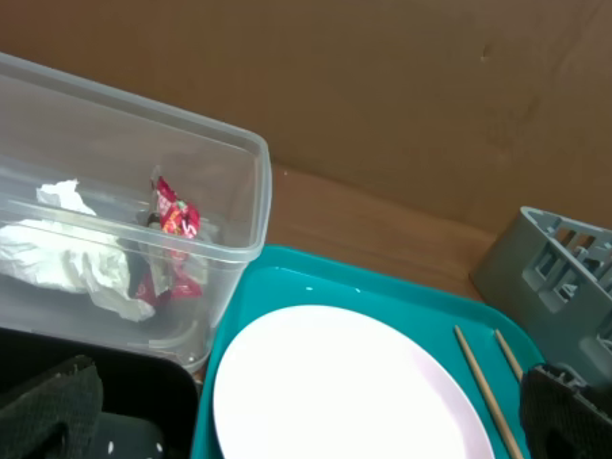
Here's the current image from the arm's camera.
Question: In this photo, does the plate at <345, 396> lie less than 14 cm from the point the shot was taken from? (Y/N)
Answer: N.

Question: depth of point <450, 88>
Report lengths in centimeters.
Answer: ~56.3 cm.

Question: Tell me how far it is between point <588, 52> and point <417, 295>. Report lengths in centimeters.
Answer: ~39.3 cm.

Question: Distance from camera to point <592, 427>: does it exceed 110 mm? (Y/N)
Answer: N.

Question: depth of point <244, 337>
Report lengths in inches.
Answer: ~11.6 in.

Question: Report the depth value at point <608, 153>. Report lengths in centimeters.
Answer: ~61.3 cm.

